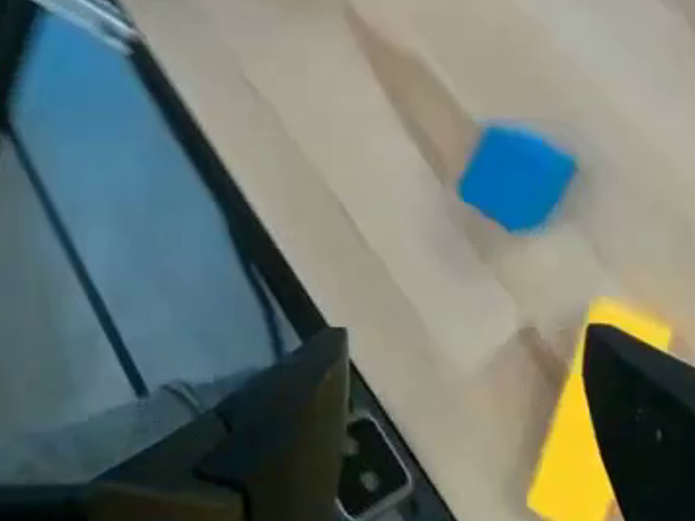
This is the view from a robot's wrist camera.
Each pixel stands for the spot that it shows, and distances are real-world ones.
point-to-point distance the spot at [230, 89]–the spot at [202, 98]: 2.7 cm
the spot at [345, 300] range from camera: 33.3 cm
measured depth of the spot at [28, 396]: 229.9 cm
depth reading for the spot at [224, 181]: 39.1 cm
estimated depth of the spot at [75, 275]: 199.5 cm
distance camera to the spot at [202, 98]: 39.8 cm
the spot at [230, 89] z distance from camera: 38.0 cm
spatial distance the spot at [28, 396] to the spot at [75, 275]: 58.8 cm
